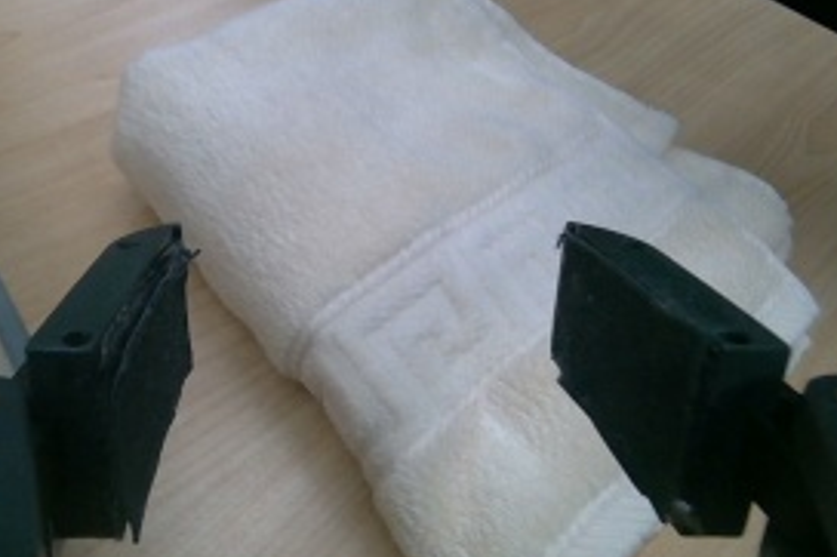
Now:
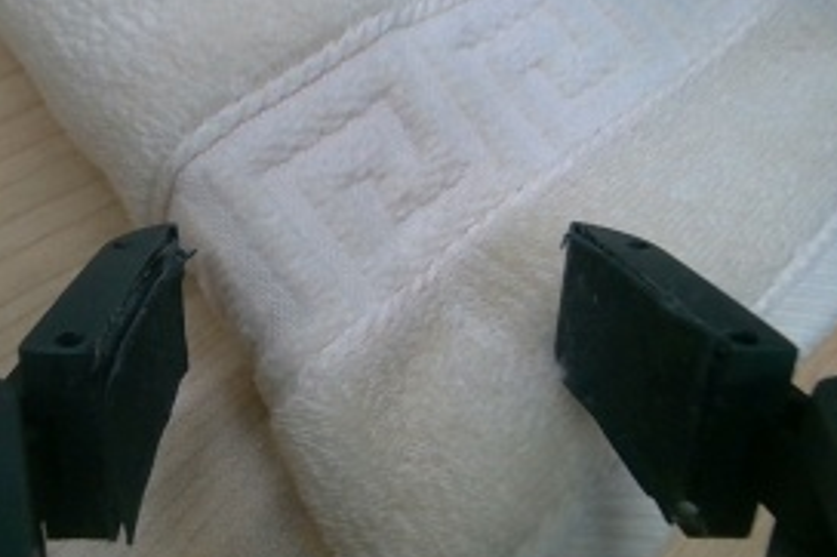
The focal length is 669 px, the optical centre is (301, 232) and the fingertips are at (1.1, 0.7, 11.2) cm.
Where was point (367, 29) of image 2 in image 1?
[425, 239]
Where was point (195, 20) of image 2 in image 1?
[321, 237]
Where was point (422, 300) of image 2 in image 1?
[467, 414]
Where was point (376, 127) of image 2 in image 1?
[433, 304]
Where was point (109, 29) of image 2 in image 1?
[265, 241]
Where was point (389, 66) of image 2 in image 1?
[439, 263]
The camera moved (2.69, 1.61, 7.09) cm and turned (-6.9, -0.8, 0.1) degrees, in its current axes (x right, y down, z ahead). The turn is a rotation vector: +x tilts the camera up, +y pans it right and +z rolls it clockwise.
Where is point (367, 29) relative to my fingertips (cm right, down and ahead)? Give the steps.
Same point in image 1: (425, 239)
Lens distortion: small
Corrected for the turn = (425, 239) rotated by (6.9, 0.8, -0.1) degrees = (435, 158)
Shift in y = 158 - 29 = 129 px
Pixels from centre = 158 - 232 = -74 px
Depth = (focal length × move down - pixels from centre × move ahead) / shift = (669 × 1.61 - (-74) × 7.09) / 129 = (1077.09 - (-524.66)) / 129 = 1601.75 / 129 = 12.4 cm
Right of the camera = (x - centre x) × depth / focal length = (367 - 301) × 12.4 / 669 = 1.2 cm
Down from the camera = (y - centre y) × depth / focal length = (29 - 232) × 12.4 / 669 = -3.8 cm
From the fingertips = (right, down, depth) - fingertips = (1.2, -3.8, 12.4) - (1.1, 0.7, 11.2) = (0.1, -4.5, 1.2) cm
Between the fingers? no
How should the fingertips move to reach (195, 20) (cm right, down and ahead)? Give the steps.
Same point in image 1: (321, 237)
Lens distortion: small
Corrected for the turn = (321, 237) rotated by (6.9, 0.8, -0.1) degrees = (330, 156)
Shift in y = 156 - 20 = 136 px
Pixels from centre = 156 - 232 = -76 px
Depth = (focal length × move down - pixels from centre × move ahead) / shift = (669 × 1.61 - (-76) × 7.09) / 136 = (1077.09 - (-538.84)) / 136 = 1615.93 / 136 = 11.9 cm
Right of the camera = (x - centre x) × depth / focal length = (195 - 301) × 11.9 / 669 = -1.9 cm
Down from the camera = (y - centre y) × depth / focal length = (20 - 232) × 11.9 / 669 = -3.8 cm
From the fingertips = (right, down, depth) - fingertips = (-1.9, -3.8, 11.9) - (1.1, 0.7, 11.2) = (-3.0, -4.5, 0.7) cm
Between the fingers? no
